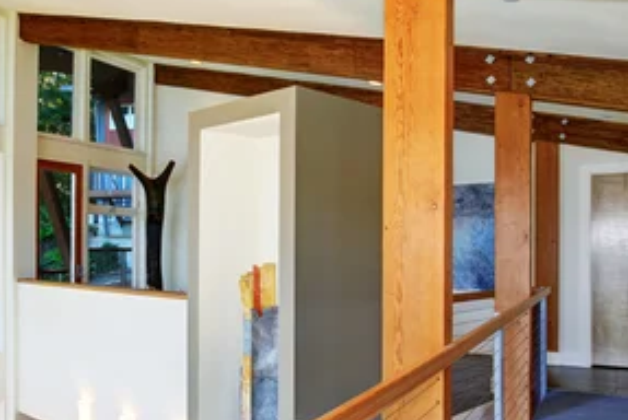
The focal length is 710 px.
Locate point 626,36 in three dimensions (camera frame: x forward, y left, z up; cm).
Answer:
(425, -172, 96)

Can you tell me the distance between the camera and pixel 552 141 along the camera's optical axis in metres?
7.94

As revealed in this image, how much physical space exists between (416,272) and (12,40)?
5.54m

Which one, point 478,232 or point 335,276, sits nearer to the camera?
point 335,276

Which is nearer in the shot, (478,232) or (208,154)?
(208,154)

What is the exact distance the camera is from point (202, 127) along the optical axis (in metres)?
4.60

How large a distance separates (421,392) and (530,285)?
2551 millimetres

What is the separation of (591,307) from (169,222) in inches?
197

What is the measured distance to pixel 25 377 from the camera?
6.60 m

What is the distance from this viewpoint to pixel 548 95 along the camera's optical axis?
16.8 ft

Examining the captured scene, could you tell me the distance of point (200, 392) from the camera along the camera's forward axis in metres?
4.68

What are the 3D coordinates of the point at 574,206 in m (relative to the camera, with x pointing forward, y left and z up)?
(8.19, -2.81, 0.02)

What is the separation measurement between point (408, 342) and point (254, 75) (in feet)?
18.6

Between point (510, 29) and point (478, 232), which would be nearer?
point (510, 29)

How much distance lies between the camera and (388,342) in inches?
113

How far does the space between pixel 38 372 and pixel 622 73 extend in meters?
5.43

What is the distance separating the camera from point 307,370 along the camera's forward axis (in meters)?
4.16

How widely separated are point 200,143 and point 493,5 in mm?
1924

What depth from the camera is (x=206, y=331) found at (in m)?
4.71

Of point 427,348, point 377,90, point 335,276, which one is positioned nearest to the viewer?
point 427,348

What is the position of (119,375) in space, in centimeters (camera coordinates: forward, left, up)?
(548, 157, -133)

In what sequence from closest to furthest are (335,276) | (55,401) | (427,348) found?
(427,348), (335,276), (55,401)

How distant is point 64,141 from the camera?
755 cm
